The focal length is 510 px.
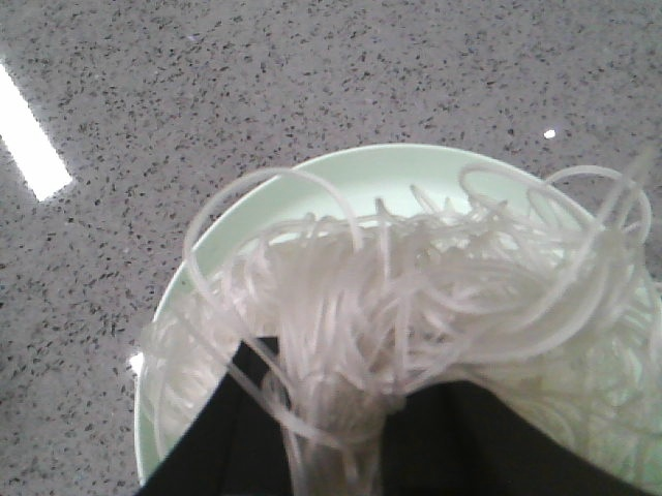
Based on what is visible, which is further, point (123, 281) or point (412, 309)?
point (123, 281)

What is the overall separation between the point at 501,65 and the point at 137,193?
181 millimetres

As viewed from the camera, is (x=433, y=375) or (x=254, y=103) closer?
(x=433, y=375)

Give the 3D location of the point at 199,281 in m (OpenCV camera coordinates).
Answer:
(-0.042, 0.015, 0.166)

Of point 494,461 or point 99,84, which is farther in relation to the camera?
point 99,84

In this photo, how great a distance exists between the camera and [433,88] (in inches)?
9.60

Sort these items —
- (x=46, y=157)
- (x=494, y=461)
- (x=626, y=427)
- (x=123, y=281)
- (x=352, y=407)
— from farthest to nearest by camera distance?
(x=46, y=157) → (x=123, y=281) → (x=626, y=427) → (x=352, y=407) → (x=494, y=461)

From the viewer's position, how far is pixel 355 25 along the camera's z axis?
26.1cm

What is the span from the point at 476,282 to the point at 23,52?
0.264 meters

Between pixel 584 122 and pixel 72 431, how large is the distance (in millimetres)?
249

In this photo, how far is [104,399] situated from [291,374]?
132mm

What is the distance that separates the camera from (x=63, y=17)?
271mm

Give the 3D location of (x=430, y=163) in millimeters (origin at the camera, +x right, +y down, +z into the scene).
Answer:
(43, -30, 211)

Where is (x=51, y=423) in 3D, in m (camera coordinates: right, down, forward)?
(-0.104, 0.071, 0.194)

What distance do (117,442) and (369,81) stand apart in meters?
0.189

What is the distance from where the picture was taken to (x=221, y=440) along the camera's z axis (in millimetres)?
77

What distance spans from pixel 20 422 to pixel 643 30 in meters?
0.326

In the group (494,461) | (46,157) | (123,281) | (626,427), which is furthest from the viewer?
(46,157)

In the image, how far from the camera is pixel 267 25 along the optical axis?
26.3 centimetres

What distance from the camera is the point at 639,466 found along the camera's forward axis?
118 millimetres

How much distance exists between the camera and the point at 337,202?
21.4cm

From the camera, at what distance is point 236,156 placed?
234mm

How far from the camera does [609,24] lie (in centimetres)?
25.4
